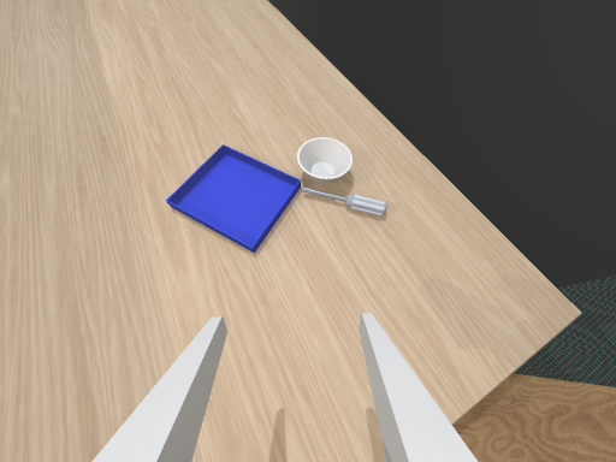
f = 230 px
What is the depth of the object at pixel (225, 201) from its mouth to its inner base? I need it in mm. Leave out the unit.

17

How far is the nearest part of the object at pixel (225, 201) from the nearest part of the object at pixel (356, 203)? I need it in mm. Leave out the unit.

9

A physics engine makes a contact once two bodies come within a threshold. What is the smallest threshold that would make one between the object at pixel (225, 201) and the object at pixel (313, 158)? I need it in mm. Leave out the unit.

15

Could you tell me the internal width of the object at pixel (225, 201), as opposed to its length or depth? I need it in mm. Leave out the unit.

135

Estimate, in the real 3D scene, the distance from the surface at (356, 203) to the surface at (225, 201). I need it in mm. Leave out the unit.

212

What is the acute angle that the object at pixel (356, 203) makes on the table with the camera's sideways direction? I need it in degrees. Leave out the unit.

15

